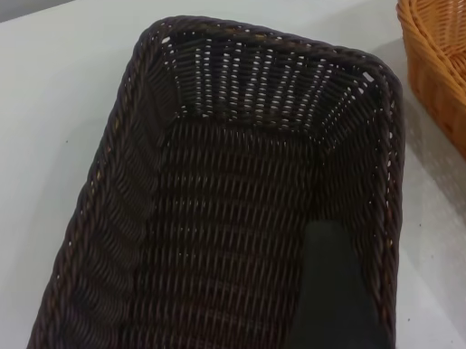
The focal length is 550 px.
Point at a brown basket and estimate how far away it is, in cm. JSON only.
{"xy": [248, 132], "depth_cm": 49.6}
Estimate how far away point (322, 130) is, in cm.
49.0
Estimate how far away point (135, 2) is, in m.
0.59
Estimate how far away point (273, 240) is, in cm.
44.3
